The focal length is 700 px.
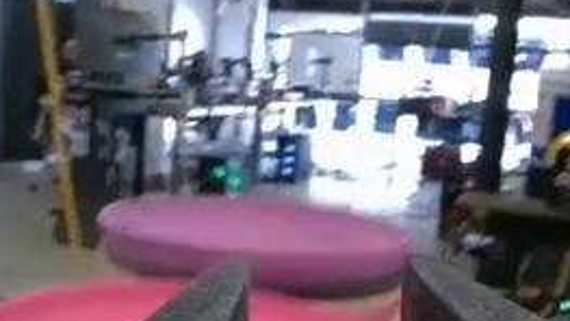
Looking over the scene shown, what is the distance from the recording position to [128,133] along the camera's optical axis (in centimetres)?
432.6

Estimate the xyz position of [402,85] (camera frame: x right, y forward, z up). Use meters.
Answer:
(0.800, 4.869, 0.512)

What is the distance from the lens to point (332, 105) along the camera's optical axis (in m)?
4.95

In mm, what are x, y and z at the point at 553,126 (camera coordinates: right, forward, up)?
(464, 1226, 58)

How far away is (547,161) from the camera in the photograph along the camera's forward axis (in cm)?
116.7

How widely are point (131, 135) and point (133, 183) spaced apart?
297 mm

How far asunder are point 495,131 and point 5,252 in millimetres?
3112

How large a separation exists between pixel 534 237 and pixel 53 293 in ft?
2.92

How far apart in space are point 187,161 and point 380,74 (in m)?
1.46

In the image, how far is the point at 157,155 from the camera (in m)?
4.40

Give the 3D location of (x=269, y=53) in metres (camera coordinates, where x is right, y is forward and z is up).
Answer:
(-0.114, 5.051, 0.766)

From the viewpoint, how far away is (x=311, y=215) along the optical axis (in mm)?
499

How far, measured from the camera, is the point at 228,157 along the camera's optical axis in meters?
4.93

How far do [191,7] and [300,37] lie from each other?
85.9cm

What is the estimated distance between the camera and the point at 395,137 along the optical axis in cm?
486.2

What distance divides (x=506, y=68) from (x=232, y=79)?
4.12 meters

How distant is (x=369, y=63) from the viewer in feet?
16.12

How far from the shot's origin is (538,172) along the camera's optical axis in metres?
1.12
